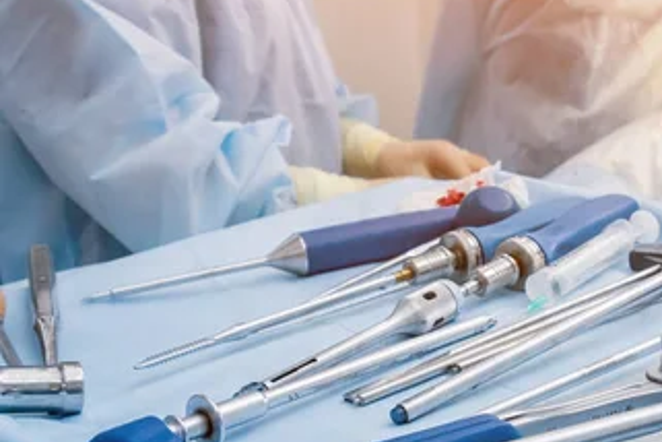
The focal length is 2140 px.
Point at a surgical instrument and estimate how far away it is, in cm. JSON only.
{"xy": [479, 436], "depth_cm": 95.3}
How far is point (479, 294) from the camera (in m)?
1.164
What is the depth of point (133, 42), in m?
1.437
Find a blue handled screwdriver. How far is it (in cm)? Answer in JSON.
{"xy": [347, 244], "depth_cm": 123.0}
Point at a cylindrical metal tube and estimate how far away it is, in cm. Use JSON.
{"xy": [566, 329], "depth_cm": 109.7}
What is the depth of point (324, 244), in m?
1.224
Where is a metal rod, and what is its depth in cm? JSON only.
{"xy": [487, 343], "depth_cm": 108.1}
